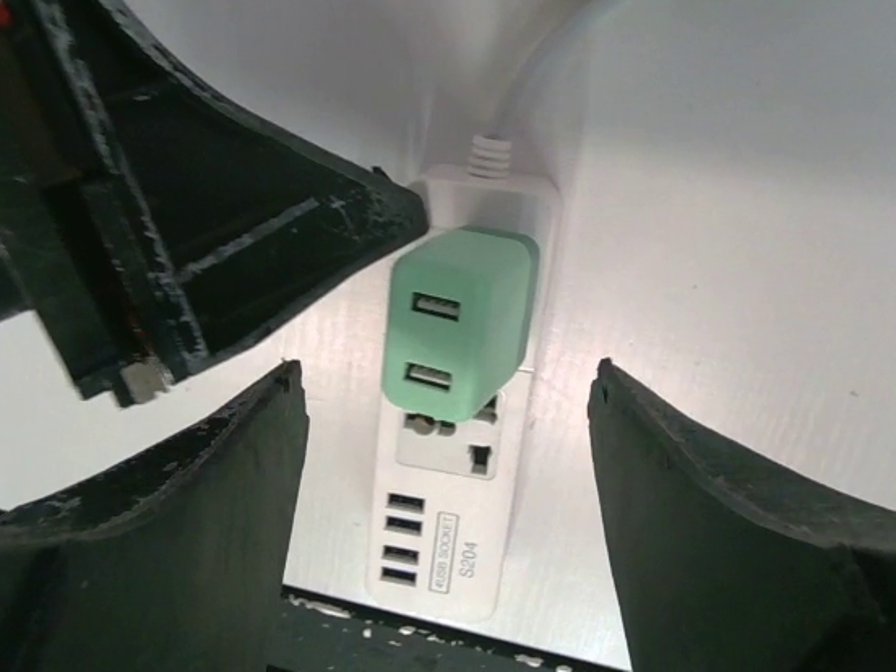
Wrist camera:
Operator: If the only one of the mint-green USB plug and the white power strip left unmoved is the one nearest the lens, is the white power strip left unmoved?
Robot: No.
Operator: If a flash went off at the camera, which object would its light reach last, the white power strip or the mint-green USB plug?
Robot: The white power strip.
